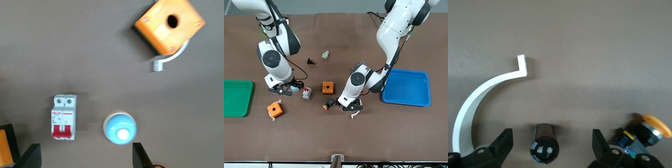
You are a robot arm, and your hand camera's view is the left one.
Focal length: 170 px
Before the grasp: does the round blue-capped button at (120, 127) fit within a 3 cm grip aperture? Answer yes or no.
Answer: no
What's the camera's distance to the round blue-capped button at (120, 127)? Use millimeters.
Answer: 305
